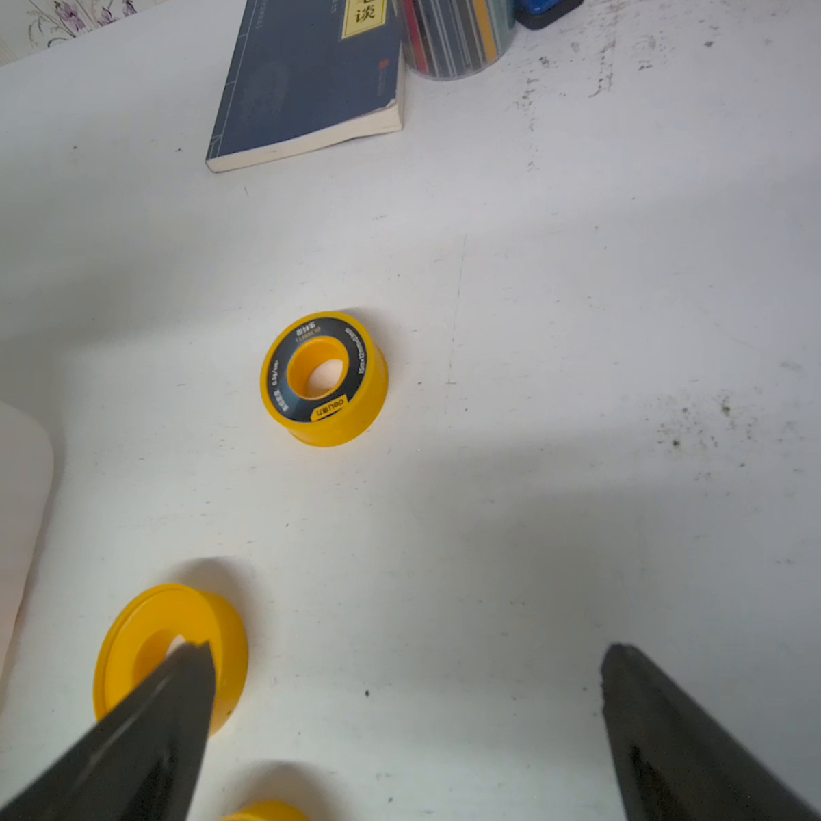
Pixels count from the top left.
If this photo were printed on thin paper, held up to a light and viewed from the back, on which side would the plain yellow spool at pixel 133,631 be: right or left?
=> right
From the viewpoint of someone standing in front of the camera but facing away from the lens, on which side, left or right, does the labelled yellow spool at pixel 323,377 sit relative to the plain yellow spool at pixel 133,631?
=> right
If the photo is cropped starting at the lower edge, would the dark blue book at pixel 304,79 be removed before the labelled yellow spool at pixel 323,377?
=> no
